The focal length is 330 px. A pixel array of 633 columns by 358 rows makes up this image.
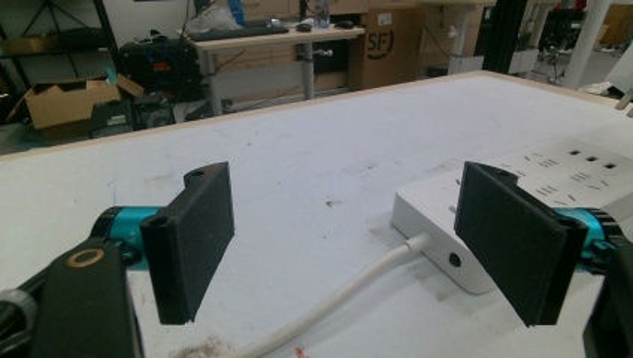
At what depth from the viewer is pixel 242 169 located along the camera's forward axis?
34.0cm

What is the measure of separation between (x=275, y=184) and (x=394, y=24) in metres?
2.614

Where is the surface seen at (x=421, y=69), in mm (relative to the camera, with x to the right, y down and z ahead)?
(922, -965, 2841)

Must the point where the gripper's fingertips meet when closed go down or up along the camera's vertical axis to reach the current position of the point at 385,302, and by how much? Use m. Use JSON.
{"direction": "down", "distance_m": 0.067}

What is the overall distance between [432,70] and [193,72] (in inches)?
78.13

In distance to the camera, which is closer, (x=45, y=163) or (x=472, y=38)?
(x=45, y=163)

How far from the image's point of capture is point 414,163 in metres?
0.342

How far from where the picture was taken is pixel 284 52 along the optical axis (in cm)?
228.9

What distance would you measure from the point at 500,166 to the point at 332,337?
20.2 cm

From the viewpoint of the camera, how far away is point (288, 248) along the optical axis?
0.779ft

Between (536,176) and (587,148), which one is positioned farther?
(587,148)

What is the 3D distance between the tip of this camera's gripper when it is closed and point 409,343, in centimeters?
10.9

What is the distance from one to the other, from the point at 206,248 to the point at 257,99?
231.7 centimetres

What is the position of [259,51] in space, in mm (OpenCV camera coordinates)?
(-400, -883, 2237)

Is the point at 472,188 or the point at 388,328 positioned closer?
the point at 472,188

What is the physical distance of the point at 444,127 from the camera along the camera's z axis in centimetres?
42.3

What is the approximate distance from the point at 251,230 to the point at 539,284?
21.1cm

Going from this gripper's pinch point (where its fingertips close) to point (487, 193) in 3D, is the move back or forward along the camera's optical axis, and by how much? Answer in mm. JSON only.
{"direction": "back", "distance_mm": 20}

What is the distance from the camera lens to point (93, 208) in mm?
287

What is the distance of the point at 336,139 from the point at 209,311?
25.6 centimetres

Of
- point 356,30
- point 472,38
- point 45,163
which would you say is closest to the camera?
point 45,163

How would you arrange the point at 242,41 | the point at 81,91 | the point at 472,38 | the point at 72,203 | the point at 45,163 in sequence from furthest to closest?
the point at 472,38 → the point at 81,91 → the point at 242,41 → the point at 45,163 → the point at 72,203

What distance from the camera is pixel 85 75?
2563mm

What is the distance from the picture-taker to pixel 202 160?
0.360 m

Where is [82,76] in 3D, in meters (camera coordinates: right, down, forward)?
(-1.867, -0.816, 2.563)

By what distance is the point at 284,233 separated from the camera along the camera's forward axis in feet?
0.829

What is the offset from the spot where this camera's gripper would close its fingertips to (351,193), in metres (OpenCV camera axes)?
(0.022, 0.006, 0.184)
